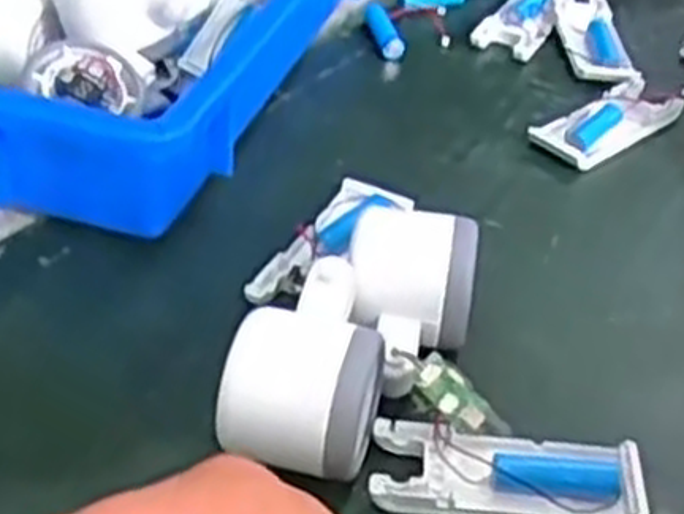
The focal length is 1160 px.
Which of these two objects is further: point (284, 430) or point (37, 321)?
point (37, 321)

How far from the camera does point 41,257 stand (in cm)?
54.3

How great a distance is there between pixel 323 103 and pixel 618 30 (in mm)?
222

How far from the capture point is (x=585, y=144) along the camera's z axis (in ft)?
2.10

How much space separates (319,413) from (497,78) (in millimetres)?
356

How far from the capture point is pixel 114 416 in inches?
19.21

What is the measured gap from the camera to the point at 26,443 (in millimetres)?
471

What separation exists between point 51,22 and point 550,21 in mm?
326

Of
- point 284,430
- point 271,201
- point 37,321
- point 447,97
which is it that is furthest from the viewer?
point 447,97

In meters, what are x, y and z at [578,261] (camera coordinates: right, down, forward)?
(0.118, 0.002, 0.579)

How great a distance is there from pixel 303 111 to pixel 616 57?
212mm

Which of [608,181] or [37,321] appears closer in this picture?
[37,321]

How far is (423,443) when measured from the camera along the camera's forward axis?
0.46 metres

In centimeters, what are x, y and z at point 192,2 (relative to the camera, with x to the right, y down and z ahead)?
(-7.8, -13.3, 60.2)

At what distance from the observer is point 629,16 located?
2.621ft

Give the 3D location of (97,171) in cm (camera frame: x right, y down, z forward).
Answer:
(-11.1, -3.9, 53.0)

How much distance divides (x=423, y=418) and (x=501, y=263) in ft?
0.39

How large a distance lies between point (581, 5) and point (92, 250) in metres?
0.40

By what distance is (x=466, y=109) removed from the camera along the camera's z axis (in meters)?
0.68

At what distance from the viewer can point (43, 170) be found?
1.763ft

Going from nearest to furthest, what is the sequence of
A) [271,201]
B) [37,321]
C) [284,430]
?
1. [284,430]
2. [37,321]
3. [271,201]

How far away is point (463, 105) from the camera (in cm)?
68.8

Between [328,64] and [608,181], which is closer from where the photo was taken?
[608,181]
